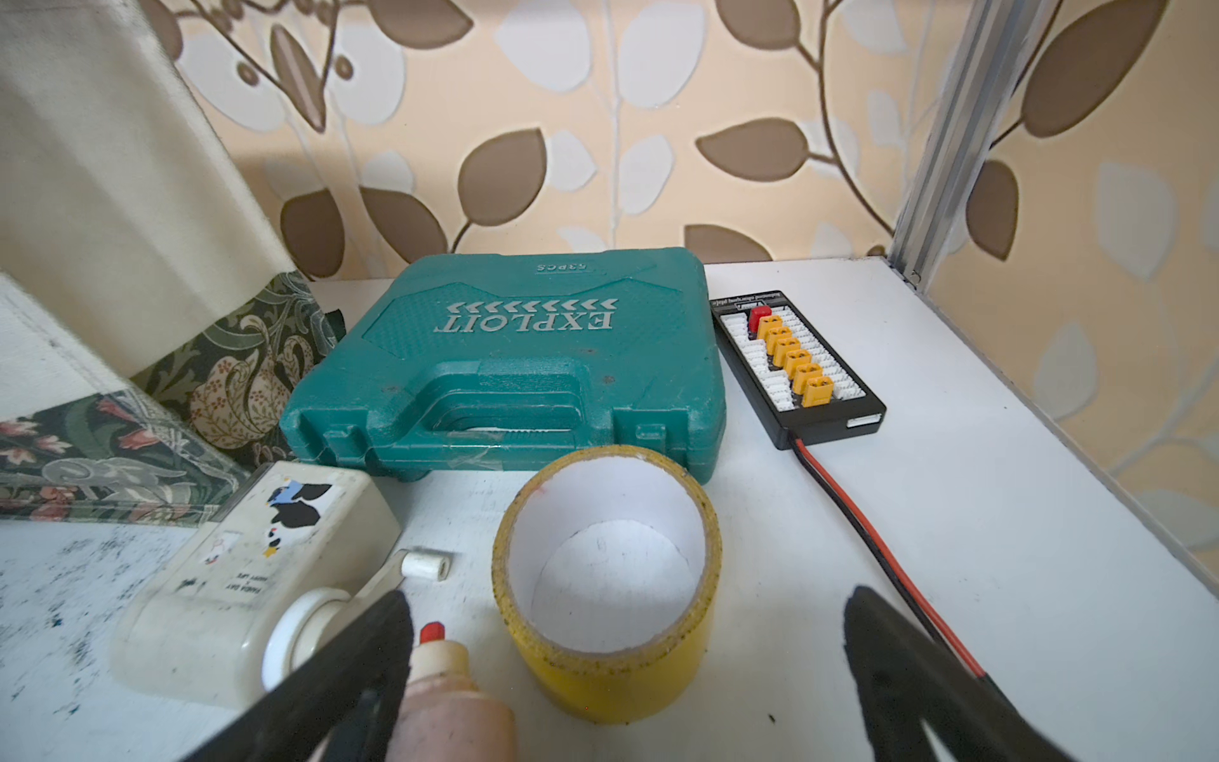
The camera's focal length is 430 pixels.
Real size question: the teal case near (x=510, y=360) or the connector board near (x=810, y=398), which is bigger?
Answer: The teal case
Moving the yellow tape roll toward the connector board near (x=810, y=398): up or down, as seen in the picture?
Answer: Up
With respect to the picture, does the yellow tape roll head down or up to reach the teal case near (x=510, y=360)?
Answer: Up
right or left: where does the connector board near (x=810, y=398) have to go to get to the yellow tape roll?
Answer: Left
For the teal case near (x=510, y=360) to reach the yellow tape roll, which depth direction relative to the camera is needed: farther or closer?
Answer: Closer
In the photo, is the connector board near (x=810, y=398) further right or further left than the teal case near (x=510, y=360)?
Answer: Right
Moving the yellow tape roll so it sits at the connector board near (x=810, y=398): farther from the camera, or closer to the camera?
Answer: Farther
